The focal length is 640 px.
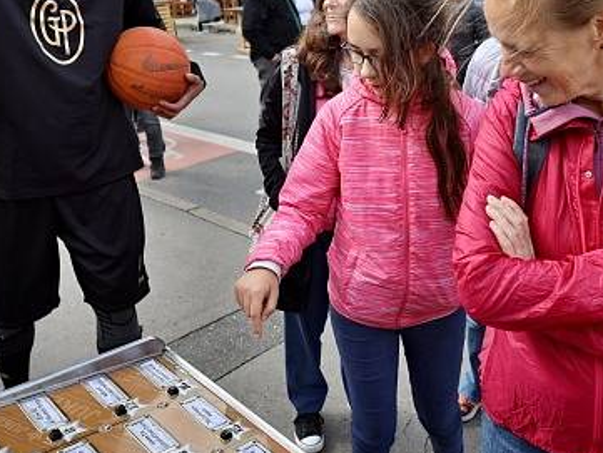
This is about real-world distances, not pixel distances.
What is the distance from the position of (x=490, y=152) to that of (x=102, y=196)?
1406mm

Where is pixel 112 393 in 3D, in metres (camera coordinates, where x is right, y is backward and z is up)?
(-0.45, -1.71, -0.41)

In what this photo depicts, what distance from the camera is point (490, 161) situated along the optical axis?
4.39 feet

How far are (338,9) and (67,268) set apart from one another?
2.97 metres

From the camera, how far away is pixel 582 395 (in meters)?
1.30

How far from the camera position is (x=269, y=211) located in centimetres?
256

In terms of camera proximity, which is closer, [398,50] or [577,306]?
[577,306]

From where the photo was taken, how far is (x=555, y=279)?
1.20 metres

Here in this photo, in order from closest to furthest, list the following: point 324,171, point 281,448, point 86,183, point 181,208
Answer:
1. point 281,448
2. point 324,171
3. point 86,183
4. point 181,208

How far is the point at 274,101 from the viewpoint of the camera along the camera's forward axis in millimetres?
2488

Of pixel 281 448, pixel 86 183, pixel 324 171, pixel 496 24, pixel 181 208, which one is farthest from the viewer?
pixel 181 208

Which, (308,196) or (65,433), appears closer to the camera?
(65,433)

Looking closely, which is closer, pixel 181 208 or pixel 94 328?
pixel 94 328

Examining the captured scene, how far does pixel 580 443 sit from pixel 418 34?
42.2 inches

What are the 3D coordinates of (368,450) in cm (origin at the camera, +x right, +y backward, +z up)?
(21, -204, -69)

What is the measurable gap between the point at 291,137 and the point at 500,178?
117 cm

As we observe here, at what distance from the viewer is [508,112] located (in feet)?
4.38

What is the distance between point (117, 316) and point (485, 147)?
1590 millimetres

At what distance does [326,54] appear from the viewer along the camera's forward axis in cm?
225

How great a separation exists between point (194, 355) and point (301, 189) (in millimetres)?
1782

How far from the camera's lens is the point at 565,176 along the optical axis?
1.25 m

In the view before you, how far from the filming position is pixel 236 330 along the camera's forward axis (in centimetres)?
357

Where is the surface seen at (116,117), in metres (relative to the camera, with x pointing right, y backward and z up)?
(-0.62, -2.27, 0.38)
